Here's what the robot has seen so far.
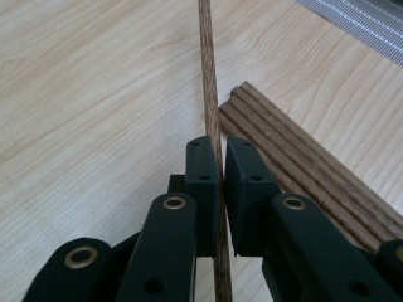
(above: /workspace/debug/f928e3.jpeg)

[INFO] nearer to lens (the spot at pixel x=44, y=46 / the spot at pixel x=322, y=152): the spot at pixel x=322, y=152
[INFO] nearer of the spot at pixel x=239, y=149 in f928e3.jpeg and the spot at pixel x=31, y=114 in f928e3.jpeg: the spot at pixel x=239, y=149 in f928e3.jpeg
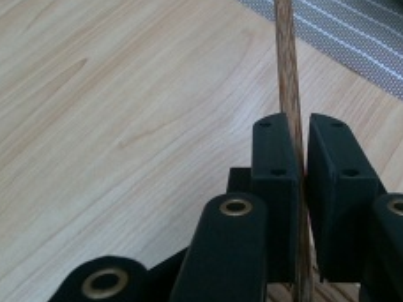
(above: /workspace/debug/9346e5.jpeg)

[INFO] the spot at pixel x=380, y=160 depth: 0.176 m
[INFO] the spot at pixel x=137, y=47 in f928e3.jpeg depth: 0.188 m
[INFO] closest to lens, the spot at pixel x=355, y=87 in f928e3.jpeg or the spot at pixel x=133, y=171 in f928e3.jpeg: the spot at pixel x=133, y=171 in f928e3.jpeg
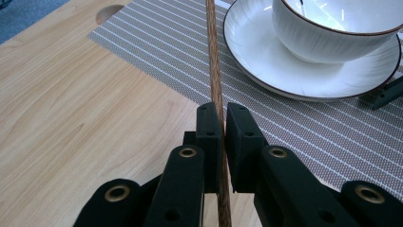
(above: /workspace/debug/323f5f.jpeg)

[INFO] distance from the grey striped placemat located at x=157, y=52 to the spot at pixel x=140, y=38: 0.037 m
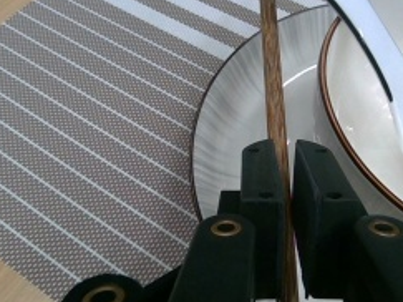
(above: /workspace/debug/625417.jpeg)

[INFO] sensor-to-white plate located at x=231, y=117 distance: 0.176 m
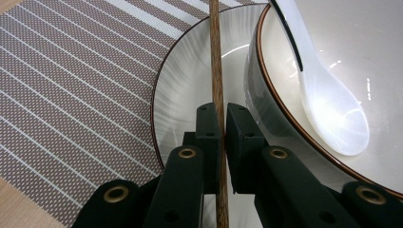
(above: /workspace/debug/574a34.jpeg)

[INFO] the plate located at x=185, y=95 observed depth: 0.142 m
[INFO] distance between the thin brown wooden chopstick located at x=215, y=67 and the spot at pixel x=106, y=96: 0.087 m
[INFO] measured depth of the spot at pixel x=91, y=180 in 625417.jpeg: 0.189 m
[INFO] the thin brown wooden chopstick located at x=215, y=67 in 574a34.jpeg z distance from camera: 0.114 m
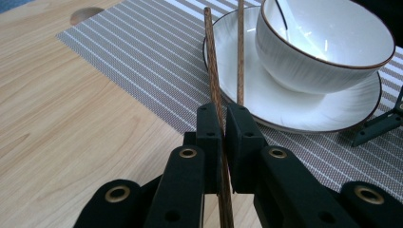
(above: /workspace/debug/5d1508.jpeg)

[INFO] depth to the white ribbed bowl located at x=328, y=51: 0.211 m
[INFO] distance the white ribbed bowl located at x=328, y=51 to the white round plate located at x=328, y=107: 0.059 m
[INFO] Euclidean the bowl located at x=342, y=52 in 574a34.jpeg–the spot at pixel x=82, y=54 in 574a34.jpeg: 0.185 m
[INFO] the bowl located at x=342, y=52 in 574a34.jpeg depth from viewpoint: 0.123 m
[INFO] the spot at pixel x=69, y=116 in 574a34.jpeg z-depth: 0.143 m
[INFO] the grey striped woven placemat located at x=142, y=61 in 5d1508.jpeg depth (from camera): 0.238 m
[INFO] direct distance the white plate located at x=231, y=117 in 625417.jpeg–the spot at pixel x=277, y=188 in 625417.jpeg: 0.099 m
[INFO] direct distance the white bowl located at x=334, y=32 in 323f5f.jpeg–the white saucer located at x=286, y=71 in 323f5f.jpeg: 0.069 m
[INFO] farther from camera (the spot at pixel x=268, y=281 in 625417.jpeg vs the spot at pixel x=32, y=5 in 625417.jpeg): the spot at pixel x=32, y=5 in 625417.jpeg
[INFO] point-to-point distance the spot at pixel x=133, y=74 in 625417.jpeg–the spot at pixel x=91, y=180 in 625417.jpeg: 0.068 m
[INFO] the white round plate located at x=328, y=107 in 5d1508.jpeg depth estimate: 0.208 m
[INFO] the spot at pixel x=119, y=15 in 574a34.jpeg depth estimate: 0.185 m
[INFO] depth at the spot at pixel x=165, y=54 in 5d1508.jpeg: 0.246 m
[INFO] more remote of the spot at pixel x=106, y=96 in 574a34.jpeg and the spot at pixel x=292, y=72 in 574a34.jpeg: the spot at pixel x=106, y=96 in 574a34.jpeg
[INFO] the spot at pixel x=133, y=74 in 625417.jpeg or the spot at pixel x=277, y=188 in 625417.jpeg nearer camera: the spot at pixel x=277, y=188 in 625417.jpeg
